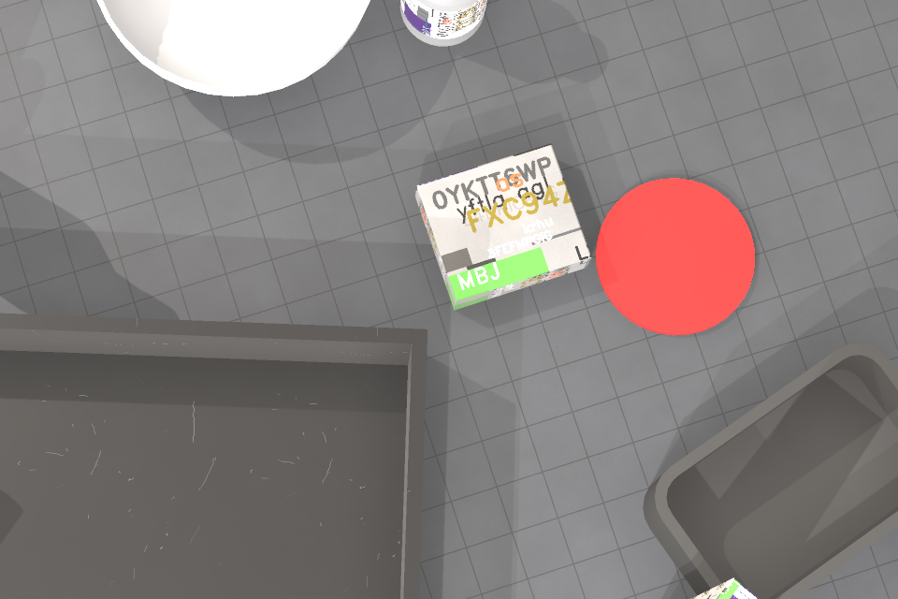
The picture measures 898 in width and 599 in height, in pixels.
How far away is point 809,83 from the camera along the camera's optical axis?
1450 mm

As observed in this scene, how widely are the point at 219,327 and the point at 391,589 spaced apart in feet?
0.616

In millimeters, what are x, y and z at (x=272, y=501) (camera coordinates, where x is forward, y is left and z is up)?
(1381, 104, -119)

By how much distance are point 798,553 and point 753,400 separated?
9.5 centimetres

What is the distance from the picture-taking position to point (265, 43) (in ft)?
4.703

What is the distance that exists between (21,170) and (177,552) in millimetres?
251

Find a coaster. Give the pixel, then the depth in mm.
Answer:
(674,256), 1420 mm

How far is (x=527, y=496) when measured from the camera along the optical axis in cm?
139.1

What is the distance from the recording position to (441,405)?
1.400 meters

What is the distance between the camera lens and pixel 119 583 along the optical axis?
4.485 feet

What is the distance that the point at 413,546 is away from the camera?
51.47 inches

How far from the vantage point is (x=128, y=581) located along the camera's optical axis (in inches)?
53.84

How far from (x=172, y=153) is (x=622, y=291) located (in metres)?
0.285

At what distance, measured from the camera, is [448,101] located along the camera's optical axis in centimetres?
143.7

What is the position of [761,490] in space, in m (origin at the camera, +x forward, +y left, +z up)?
(1.396, -0.186, -0.114)
